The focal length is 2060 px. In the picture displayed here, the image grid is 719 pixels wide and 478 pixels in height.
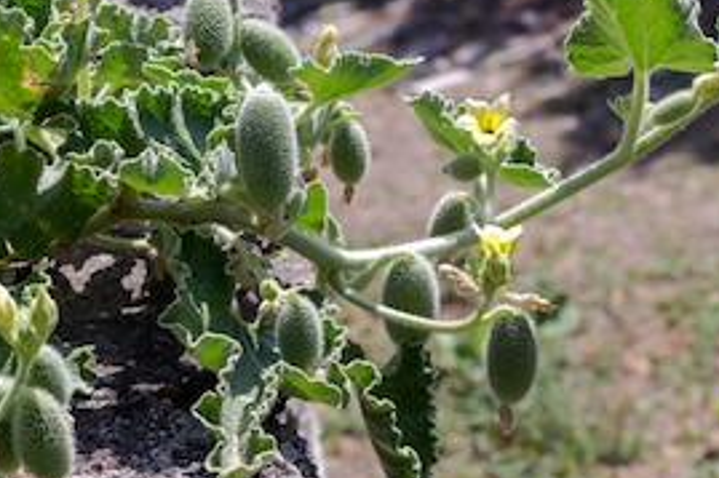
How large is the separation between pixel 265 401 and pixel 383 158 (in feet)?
16.3

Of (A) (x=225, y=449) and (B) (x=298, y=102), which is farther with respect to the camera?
(B) (x=298, y=102)

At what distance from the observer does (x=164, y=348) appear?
5.39 ft

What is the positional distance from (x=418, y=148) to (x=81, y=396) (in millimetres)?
4969

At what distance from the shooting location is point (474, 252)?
5.23ft

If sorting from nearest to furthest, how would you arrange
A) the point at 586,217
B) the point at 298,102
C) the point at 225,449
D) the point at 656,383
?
the point at 225,449, the point at 298,102, the point at 656,383, the point at 586,217

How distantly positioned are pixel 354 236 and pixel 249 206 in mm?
4297

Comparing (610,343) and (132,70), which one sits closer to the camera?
(132,70)

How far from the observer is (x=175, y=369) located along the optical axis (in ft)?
5.29

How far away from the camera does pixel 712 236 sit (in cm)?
576

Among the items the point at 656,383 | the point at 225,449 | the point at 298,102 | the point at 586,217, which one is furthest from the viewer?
the point at 586,217

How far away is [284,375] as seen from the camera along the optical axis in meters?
1.48

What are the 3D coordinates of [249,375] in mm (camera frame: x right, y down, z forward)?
(-80, 100, 1507)

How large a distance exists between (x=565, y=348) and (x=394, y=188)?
3.80ft

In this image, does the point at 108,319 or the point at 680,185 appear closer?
the point at 108,319

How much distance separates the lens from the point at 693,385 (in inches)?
197

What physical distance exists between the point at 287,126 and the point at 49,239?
21cm

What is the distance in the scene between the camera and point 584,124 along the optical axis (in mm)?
6474

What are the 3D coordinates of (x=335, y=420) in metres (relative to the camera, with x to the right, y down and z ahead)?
(-0.06, 0.45, 5.06)

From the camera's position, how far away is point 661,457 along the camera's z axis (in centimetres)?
475

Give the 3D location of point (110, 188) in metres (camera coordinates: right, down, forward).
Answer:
(-0.19, -0.04, 1.58)

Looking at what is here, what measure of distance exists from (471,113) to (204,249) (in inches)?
9.2

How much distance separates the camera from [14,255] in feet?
5.18
